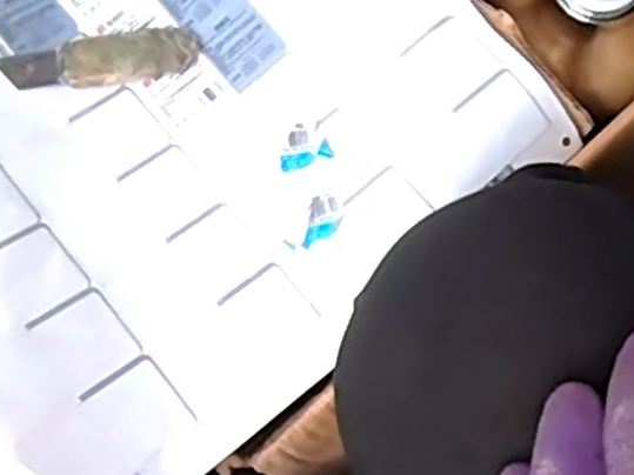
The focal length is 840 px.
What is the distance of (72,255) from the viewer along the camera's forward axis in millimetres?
378

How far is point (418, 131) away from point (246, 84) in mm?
87

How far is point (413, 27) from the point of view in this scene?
0.41m

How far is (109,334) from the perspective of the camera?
1.208ft

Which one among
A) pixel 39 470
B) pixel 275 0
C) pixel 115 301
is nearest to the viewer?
pixel 39 470

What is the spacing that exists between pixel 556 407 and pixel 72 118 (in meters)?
0.28

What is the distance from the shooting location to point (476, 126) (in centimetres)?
40.4

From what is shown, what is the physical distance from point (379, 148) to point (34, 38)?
17.7 cm

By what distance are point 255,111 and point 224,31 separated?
4.6 cm

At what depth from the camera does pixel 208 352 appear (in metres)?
0.38

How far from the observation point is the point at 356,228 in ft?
1.30

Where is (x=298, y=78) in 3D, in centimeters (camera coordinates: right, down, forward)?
(-0.9, -7.8, 41.0)

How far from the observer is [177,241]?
0.39 meters

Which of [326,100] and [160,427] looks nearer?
[160,427]

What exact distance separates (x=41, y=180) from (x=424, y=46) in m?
0.19

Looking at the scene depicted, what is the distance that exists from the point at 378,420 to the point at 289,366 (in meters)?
0.10

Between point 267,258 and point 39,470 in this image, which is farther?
point 267,258

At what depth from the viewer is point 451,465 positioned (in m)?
0.25

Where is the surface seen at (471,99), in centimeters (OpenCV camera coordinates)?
(7.4, -6.7, 40.6)

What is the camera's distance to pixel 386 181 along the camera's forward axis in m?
0.40

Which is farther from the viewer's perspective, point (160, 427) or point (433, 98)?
point (433, 98)

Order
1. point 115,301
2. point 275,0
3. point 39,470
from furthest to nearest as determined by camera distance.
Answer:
1. point 275,0
2. point 115,301
3. point 39,470

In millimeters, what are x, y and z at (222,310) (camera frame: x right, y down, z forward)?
(-43, 33, 385)
